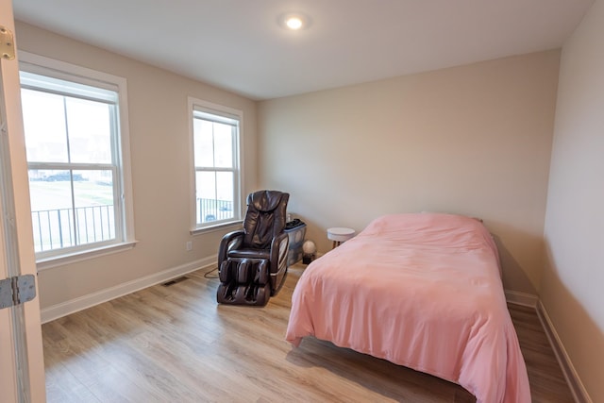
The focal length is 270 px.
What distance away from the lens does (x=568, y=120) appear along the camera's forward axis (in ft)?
7.23

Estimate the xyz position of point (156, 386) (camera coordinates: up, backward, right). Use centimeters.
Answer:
(-117, -171, -92)

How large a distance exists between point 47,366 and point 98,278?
972 mm

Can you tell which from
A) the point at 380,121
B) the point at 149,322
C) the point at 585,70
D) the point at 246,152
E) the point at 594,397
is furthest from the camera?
the point at 246,152

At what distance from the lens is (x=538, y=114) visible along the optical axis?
8.65 ft

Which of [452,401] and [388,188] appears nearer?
[452,401]

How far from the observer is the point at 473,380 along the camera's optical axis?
1.38 m

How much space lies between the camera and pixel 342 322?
6.04ft

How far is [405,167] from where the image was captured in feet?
11.0

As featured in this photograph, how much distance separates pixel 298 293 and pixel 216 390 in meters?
0.77

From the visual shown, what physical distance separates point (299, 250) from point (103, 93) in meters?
2.97

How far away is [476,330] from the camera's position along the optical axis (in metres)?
1.42

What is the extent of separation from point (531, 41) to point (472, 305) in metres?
2.44

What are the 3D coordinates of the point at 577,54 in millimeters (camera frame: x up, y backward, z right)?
(1149, -2117, 2148)

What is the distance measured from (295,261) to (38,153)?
3.03 metres

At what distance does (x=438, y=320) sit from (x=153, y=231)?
3.00 meters

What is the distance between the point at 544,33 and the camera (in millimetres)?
2258

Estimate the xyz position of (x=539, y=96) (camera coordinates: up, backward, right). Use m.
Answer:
(1.01, -2.62, 2.29)

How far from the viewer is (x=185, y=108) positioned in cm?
340

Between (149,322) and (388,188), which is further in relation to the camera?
(388,188)

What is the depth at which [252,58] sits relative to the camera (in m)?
2.80

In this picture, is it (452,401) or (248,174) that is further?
(248,174)

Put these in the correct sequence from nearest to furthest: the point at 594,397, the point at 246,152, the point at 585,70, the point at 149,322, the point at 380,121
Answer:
the point at 594,397
the point at 585,70
the point at 149,322
the point at 380,121
the point at 246,152
